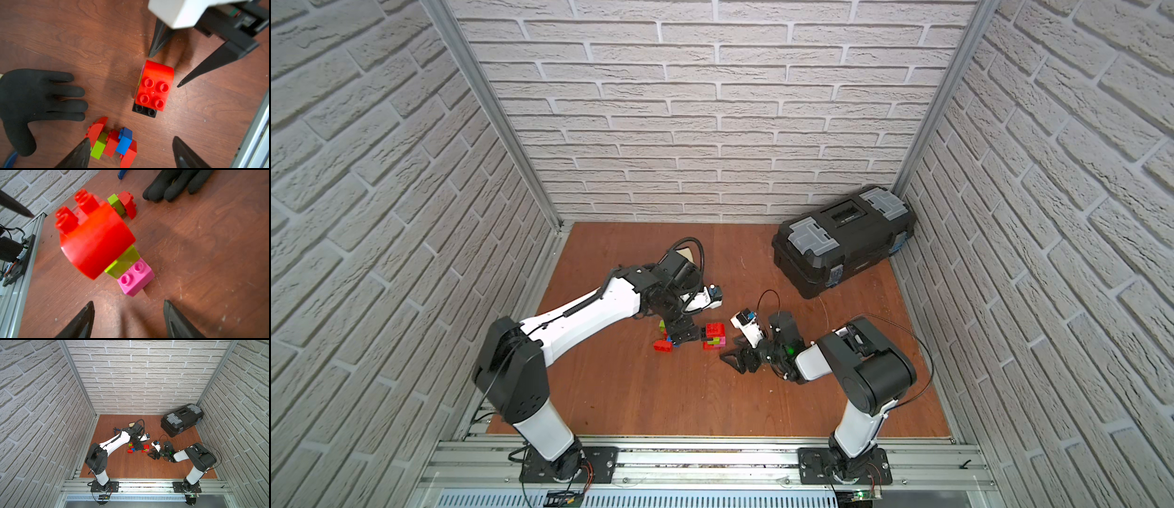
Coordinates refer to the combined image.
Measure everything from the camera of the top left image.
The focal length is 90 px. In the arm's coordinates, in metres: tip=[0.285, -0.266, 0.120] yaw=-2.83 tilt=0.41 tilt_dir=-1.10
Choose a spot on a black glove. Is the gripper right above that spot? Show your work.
Black glove: pixel (36, 99)
Going straight down, the gripper lands at: (136, 107)
Offset right in the picture ≈ -0.188 m
Offset up in the picture ≈ 0.022 m
Picture right, in the arm's axes = (cos(yaw), sin(yaw)) = (cos(-2.83), sin(-2.83)) = (-0.952, -0.307)
Picture up, in the arm's axes = (-sin(yaw), cos(yaw)) = (0.307, -0.952)
Move = offset right × picture right + offset up × picture up = -0.188 × (-0.952, -0.307) + 0.022 × (0.307, -0.952) = (0.186, 0.037) m
New position = tip + move = (0.285, -0.266) + (0.186, 0.037) = (0.471, -0.229) m
Length of the move = √(0.186² + 0.037²) = 0.190 m
Lined up (within 0.02 m)? 0.190 ≥ 0.02, so no
